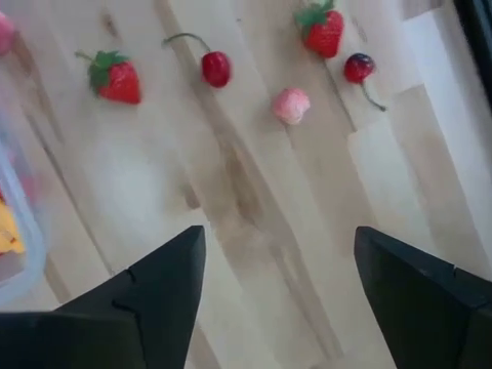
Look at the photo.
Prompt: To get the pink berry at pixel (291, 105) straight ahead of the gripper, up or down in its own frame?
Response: up

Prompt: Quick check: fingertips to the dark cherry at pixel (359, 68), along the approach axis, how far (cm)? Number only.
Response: 18.4

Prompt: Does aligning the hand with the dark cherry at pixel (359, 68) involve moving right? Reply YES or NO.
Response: YES

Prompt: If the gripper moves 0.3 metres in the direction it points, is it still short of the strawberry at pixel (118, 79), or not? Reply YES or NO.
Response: NO

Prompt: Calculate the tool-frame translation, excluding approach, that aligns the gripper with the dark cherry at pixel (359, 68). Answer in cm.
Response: 7.0 to the right, 4.9 up

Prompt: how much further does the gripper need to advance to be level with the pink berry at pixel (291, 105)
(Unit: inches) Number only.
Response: 6.4

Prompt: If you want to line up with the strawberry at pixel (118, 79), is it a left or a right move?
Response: left

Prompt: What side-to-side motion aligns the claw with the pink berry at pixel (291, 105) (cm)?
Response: 1.5 to the right

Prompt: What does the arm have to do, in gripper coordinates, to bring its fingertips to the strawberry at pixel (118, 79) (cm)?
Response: 10.6 to the left, 4.3 up, 14.2 forward

